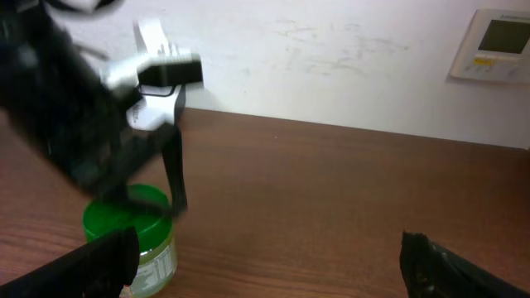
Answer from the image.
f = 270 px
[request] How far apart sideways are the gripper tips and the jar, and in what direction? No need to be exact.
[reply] Left 12 cm
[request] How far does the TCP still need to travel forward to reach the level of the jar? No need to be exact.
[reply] Approximately 9 cm
